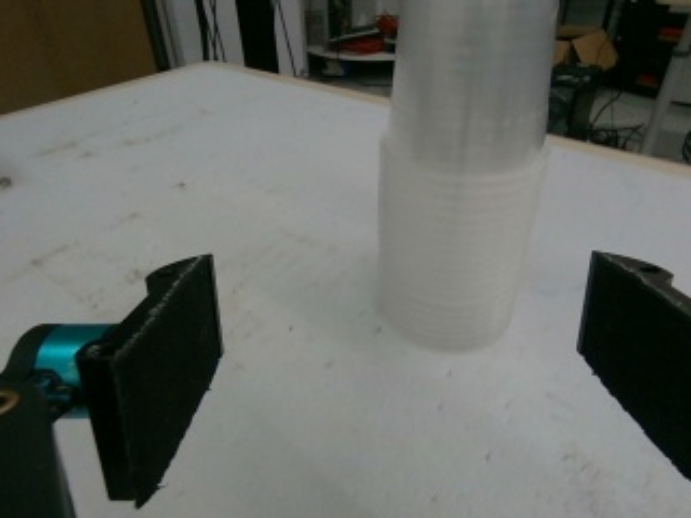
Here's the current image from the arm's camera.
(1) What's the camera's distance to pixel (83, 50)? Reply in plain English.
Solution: The camera sees pixel (83, 50) at a depth of 165.9 cm.
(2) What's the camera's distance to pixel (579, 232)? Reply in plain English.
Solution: The camera sees pixel (579, 232) at a depth of 30.2 cm.
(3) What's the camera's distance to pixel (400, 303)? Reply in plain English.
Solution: The camera sees pixel (400, 303) at a depth of 22.4 cm.
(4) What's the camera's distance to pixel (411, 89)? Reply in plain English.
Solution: The camera sees pixel (411, 89) at a depth of 17.0 cm.
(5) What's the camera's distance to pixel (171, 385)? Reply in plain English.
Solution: The camera sees pixel (171, 385) at a depth of 8.1 cm.
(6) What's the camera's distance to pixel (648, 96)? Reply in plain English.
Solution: The camera sees pixel (648, 96) at a depth of 229.3 cm.
